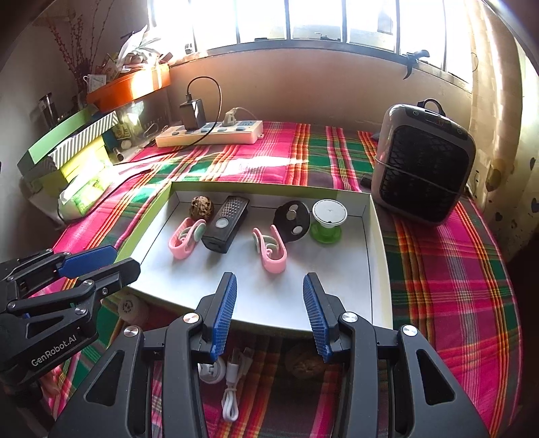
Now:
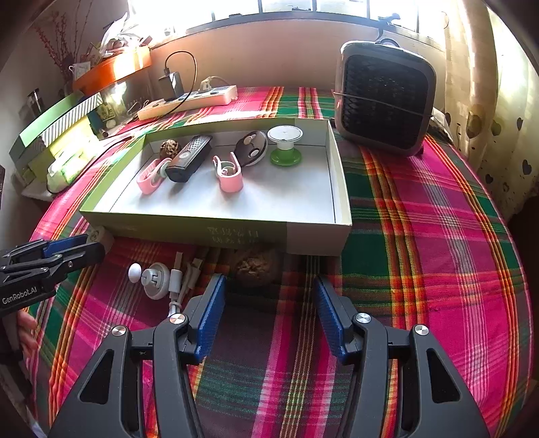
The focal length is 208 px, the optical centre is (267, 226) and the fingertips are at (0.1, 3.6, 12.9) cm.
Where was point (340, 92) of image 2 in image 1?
[383, 162]
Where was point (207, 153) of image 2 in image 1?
[243, 218]
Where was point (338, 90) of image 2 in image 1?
[381, 159]
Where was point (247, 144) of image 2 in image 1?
[290, 220]
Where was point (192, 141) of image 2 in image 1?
[227, 202]
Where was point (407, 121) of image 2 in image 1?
[442, 198]
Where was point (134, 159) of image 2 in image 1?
[160, 211]
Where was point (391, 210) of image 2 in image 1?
[418, 293]
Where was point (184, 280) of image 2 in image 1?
[240, 371]
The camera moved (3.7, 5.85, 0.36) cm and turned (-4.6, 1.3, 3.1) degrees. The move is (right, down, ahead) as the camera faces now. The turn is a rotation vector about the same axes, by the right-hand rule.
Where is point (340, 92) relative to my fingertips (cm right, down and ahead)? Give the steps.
Match in image 1: (383, 162)
Lens distortion: too large to triangulate
Depth ≈ 19.2 cm
Right of the camera ≈ 8.3 cm
Down from the camera ≈ -15.3 cm
From the fingertips = (right, down, depth) − fingertips = (8.3, -15.3, 19.2) − (0.1, 3.6, 12.9) = (8.2, -18.9, 6.3) cm
Is that point where the fingertips would close? no
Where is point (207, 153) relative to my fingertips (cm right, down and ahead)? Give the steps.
Match in image 1: (243, 218)
Lens distortion: too large to triangulate
Depth ≈ 21.9 cm
Right of the camera ≈ -6.9 cm
Down from the camera ≈ -8.3 cm
From the fingertips = (right, down, depth) − fingertips = (-6.9, -8.3, 21.9) − (0.1, 3.6, 12.9) = (-7.0, -11.9, 9.0) cm
Is that point where the fingertips would close? no
